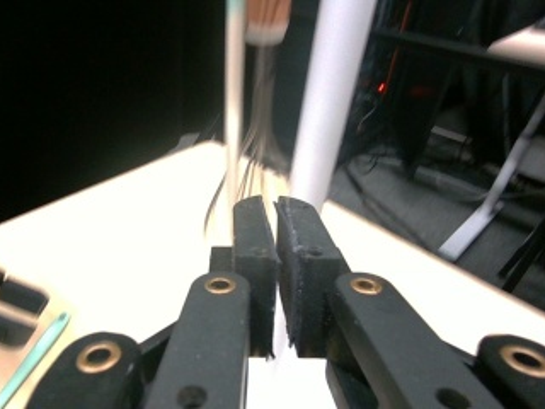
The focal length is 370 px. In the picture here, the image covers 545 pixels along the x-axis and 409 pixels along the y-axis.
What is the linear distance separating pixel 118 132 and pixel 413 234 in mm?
1248

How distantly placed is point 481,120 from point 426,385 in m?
2.159

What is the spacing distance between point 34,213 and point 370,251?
1.550 ft

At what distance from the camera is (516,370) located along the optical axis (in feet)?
0.169

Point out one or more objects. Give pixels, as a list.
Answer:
- hanging whisk wires (252, 162)
- stand pole (324, 103)

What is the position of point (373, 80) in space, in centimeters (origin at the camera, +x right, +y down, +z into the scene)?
(52.3, -64.4, 198.3)

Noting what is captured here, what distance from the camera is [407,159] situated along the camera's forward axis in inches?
69.49

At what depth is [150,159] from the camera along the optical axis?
5.255 ft

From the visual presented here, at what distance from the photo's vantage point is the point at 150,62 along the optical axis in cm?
138.0

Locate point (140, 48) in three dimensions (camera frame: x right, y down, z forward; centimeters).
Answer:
(-48.7, -57.5, 131.9)

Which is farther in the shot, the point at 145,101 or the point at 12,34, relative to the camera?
the point at 145,101

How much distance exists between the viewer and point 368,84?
196.4 cm

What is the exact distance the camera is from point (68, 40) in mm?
1113

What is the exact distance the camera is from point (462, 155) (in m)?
2.098

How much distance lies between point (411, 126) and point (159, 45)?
1.184 m

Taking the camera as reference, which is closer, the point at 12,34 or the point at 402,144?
the point at 12,34

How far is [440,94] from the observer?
1.553 meters

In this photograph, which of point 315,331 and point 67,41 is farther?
point 67,41
